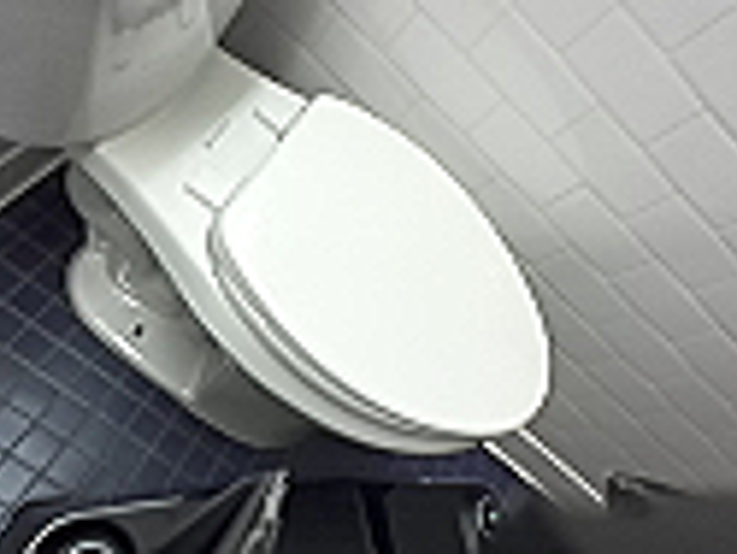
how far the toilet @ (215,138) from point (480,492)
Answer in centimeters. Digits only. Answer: 61.0
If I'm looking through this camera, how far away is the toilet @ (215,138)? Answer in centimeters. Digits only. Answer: 55.3
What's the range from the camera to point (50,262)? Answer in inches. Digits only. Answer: 33.0
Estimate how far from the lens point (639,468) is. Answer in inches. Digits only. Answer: 41.3
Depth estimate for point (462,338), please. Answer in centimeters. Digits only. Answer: 59.4
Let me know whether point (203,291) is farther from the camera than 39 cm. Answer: yes
